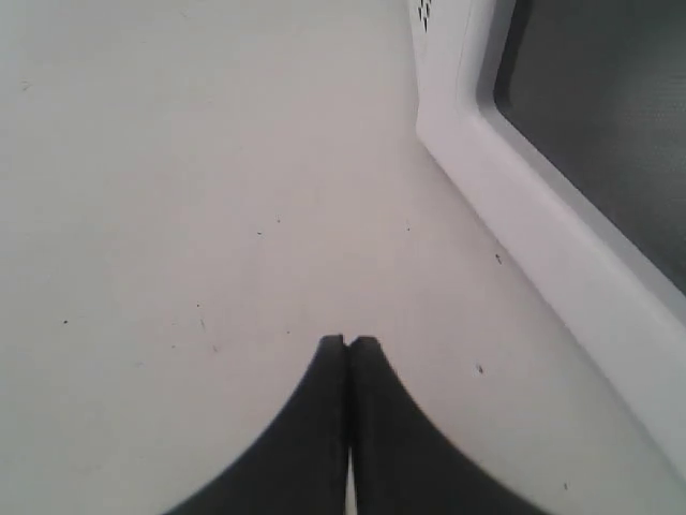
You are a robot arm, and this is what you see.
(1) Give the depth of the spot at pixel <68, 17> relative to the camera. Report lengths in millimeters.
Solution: approximately 508 mm
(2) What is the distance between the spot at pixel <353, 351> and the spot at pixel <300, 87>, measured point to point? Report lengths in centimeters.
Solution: approximately 35.9 cm
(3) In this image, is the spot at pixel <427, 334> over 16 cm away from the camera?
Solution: yes
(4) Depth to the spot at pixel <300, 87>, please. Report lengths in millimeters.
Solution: approximately 434 mm
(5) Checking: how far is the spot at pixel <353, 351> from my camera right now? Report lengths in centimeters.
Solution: approximately 10.7 cm
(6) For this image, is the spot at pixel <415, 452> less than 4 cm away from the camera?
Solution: no
